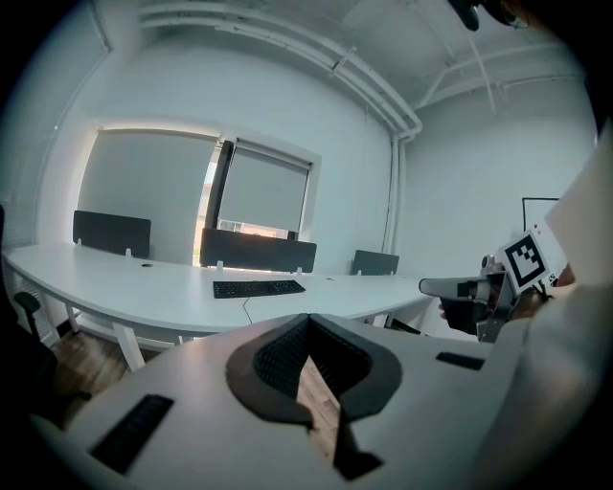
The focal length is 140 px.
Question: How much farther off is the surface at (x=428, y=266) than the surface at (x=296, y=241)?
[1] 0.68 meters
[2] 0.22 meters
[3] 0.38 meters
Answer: [3]

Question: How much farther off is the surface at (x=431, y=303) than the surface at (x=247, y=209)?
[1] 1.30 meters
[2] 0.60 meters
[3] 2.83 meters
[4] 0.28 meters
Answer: [4]

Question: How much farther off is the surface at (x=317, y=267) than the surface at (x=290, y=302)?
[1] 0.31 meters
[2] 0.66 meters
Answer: [2]

